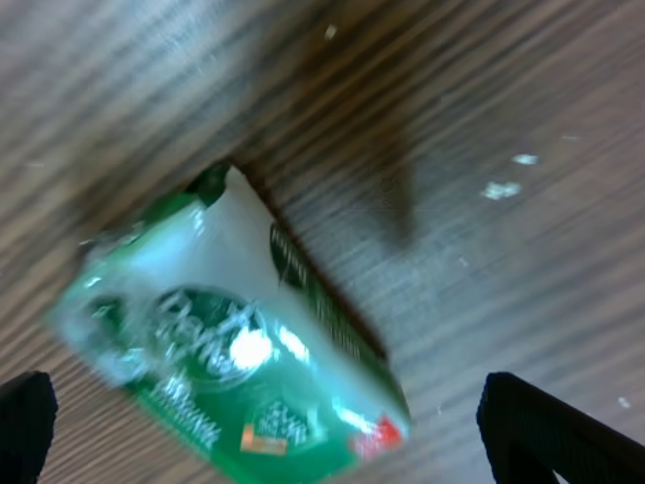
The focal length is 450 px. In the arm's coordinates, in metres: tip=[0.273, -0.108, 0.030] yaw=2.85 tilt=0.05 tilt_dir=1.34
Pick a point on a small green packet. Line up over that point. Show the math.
Small green packet: pixel (199, 316)
Where the gripper would land: (260, 365)
Error right in the picture ≈ -0.014 m
Error up in the picture ≈ 0.014 m
Picture right, in the arm's axes = (cos(yaw), sin(yaw)) = (cos(2.85), sin(2.85)) = (-0.958, 0.287)
Picture up, in the arm's axes = (-sin(yaw), cos(yaw)) = (-0.287, -0.958)
Move = error right × picture right + error up × picture up = -0.014 × (-0.958, 0.287) + 0.014 × (-0.287, -0.958) = (0.009, -0.017) m
New position = tip + move = (0.273, -0.108) + (0.009, -0.017) = (0.282, -0.125) m
Distance to move = √(0.009² + (-0.017)²) = 0.019 m
Already lined up (within 0.02 m)? 0.019 < 0.02, so yes
